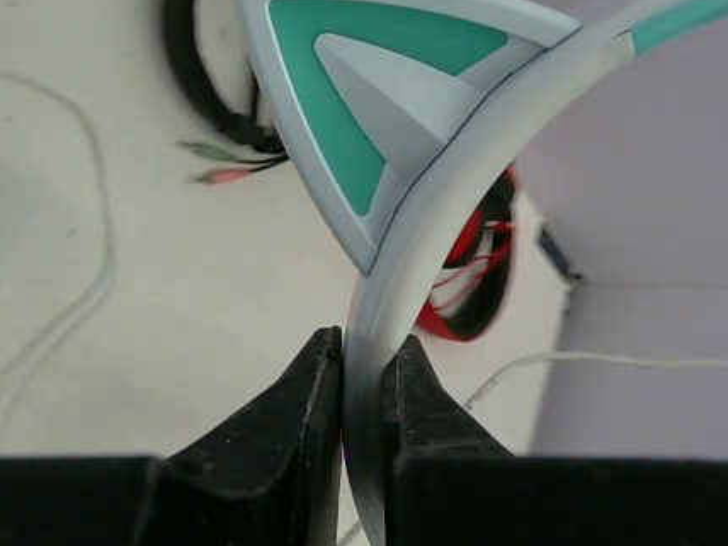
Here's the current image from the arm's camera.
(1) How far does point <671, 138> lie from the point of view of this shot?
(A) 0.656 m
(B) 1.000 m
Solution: (A) 0.656 m
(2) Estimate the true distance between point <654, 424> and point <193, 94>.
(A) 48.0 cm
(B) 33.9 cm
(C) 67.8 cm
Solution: (C) 67.8 cm
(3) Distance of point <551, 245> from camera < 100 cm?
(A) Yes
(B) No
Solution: (A) Yes
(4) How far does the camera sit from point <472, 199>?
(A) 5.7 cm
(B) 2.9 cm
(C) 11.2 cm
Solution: (C) 11.2 cm
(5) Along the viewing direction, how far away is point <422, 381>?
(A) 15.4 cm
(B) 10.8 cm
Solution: (B) 10.8 cm
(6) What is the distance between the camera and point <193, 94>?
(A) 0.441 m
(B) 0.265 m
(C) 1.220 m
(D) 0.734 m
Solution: (A) 0.441 m
